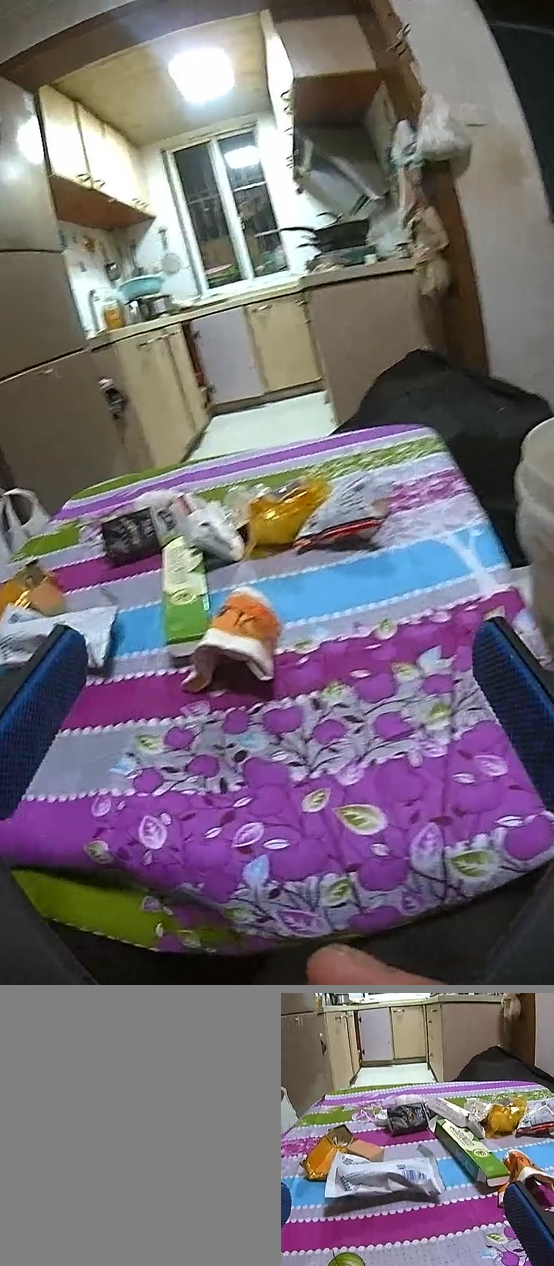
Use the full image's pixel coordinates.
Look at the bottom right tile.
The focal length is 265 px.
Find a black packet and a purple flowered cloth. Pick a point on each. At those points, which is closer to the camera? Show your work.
Black packet: at (409, 1118), depth ≈ 44.0 cm
Purple flowered cloth: at (399, 1249), depth ≈ 22.5 cm
Comparison: 22.5 < 44.0
Closer to the camera: purple flowered cloth
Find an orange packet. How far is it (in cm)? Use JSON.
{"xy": [323, 1159], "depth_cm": 35.7}
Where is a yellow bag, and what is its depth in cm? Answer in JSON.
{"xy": [503, 1116], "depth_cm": 40.4}
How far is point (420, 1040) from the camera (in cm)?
323.2
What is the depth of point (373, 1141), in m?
0.43
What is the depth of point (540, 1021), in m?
1.42
